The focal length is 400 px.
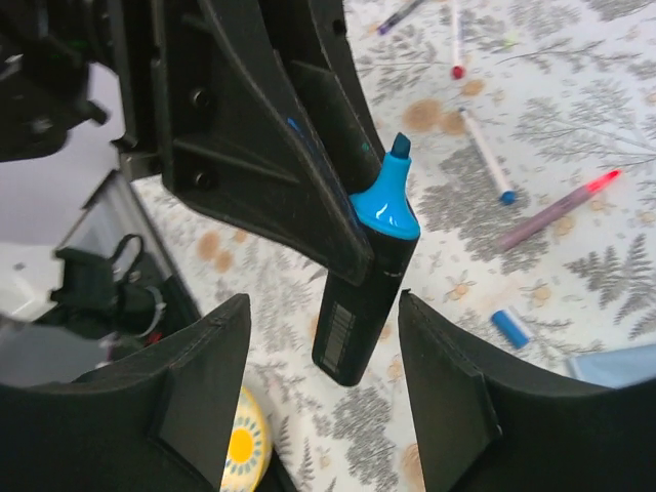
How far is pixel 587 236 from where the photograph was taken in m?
0.304

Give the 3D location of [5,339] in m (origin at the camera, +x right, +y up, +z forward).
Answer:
(-0.594, -0.165, 0.733)

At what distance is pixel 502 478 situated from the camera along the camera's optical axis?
0.066 metres

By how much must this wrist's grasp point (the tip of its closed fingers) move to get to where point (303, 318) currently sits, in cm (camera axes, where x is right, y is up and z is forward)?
(-2.4, -5.0, 26.4)

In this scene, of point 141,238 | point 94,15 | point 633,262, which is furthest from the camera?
point 141,238

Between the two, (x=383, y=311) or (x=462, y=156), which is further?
(x=462, y=156)

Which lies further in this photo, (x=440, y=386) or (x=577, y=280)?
(x=577, y=280)

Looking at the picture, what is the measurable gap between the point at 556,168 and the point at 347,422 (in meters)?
0.281

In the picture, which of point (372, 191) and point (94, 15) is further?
point (94, 15)

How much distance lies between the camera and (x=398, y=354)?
352 mm

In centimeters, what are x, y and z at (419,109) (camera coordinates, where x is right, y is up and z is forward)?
(9.5, 14.7, 41.8)

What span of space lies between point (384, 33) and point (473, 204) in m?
0.254

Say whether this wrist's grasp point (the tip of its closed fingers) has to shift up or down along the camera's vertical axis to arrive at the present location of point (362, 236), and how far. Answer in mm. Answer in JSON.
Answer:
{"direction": "up", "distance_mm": 23}

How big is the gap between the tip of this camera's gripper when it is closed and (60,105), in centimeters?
16.3

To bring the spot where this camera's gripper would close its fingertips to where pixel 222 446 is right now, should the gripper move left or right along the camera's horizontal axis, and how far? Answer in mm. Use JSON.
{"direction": "left", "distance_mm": 27}

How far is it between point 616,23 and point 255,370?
1.519 ft

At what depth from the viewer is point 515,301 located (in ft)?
1.039

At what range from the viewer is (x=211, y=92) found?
0.444ft

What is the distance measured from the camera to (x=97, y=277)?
1.429 feet

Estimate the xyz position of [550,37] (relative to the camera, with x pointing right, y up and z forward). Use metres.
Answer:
(0.205, 0.197, 0.367)

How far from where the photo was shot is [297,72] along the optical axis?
0.133 m

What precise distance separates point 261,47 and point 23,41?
0.134 meters

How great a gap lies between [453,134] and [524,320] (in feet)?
0.610

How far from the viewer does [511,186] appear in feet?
1.132

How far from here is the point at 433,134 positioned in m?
0.400

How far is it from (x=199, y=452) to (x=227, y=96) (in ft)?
0.345

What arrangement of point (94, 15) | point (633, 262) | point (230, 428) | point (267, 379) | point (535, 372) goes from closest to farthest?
point (535, 372), point (230, 428), point (94, 15), point (633, 262), point (267, 379)
